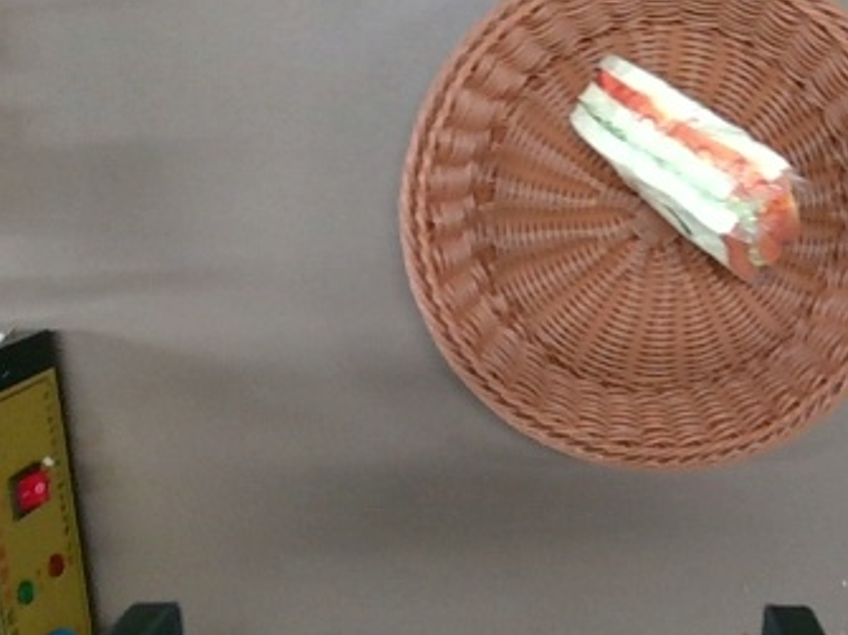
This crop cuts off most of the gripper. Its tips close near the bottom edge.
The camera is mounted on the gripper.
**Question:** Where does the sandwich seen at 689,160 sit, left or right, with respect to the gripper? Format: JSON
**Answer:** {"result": "right"}

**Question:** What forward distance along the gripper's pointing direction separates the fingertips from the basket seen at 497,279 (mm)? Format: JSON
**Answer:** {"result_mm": 435}

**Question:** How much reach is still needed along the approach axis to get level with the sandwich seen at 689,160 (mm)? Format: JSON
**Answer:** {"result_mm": 342}

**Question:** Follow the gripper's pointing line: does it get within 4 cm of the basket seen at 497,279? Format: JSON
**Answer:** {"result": true}

